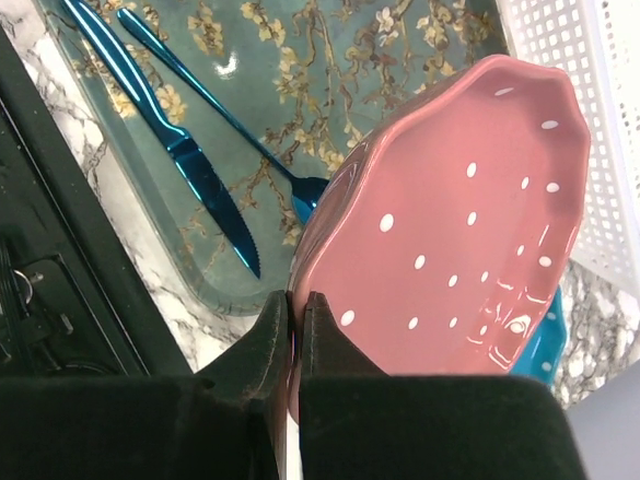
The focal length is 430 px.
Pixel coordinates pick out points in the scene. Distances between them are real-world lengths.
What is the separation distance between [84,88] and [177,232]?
108mm

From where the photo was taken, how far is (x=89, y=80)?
270 mm

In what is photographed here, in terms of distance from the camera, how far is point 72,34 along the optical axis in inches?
10.37

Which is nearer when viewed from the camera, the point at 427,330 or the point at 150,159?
the point at 427,330

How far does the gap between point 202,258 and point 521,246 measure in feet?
0.69

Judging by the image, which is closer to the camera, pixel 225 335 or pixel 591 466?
pixel 225 335

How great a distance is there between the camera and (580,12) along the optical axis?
0.27 metres

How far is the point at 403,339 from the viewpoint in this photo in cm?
20.0

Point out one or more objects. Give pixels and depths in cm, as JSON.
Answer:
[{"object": "pink plate", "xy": [458, 221], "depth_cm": 19.6}]

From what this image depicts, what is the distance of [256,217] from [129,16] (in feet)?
0.50

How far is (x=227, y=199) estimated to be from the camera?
1.002 ft

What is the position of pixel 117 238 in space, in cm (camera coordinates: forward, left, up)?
(29.4, 14.0, 0.1)

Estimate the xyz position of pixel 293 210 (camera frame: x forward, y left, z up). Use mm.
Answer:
(325, 20, 22)

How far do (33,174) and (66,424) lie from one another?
0.30m

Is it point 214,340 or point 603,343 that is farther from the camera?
point 603,343

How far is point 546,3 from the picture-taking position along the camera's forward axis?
0.990 feet

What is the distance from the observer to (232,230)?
0.31 m

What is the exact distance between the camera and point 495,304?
24.7 cm
